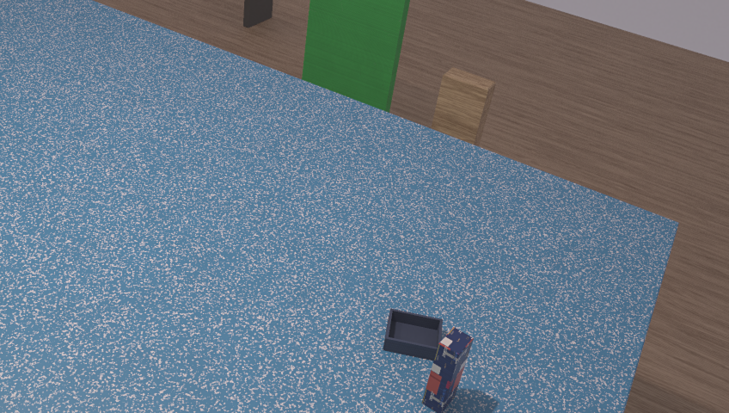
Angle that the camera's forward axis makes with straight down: 55 deg
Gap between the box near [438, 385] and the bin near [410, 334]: 1.7 inches
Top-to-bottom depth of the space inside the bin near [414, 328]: 0.7 inches
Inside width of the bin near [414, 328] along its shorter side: 2.0 inches
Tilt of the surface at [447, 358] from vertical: 0 deg
